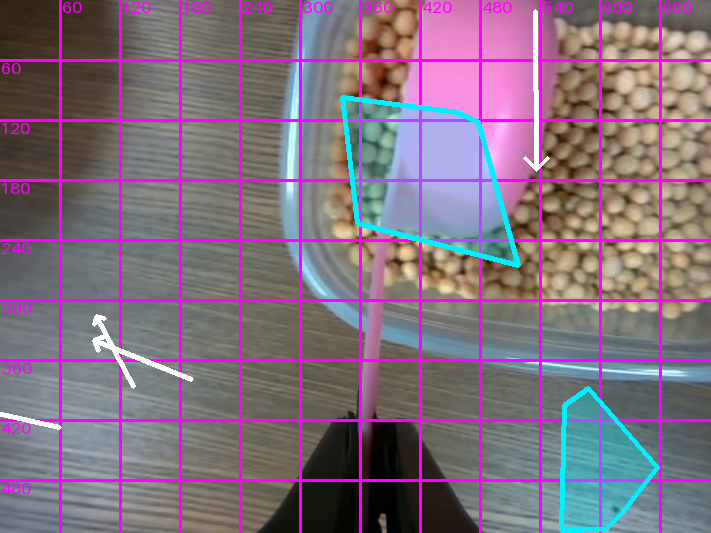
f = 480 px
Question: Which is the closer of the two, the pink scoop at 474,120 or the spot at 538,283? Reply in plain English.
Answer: Depth-wise, of the pink scoop at 474,120 and the spot at 538,283, the nearer is the pink scoop at 474,120.

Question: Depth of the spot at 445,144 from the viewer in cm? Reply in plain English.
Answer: The camera is separated from the spot at 445,144 by 11.5 centimetres.

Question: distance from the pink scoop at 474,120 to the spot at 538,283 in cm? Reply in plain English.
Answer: In the real scene, the pink scoop at 474,120 and the spot at 538,283 are separated by 7.0 centimetres, point to point.

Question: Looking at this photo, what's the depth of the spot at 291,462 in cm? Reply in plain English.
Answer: The picture puts the spot at 291,462 at a depth of 22.6 centimetres.

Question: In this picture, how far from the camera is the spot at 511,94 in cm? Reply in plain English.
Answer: In camera coordinates, the spot at 511,94 has a depth of 11.2 centimetres.

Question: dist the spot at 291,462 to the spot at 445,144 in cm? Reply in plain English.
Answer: The distance separating the spot at 291,462 and the spot at 445,144 is roughly 17.2 centimetres.

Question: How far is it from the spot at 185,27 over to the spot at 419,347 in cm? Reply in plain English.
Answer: Between the spot at 185,27 and the spot at 419,347, the distance is 15.7 centimetres.

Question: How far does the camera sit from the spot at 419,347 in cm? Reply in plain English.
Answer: In camera coordinates, the spot at 419,347 has a depth of 13.8 centimetres.

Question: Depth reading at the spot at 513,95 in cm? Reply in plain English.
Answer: The spot at 513,95 appears at a camera distance of 11.3 centimetres.

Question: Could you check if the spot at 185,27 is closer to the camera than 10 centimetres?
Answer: no

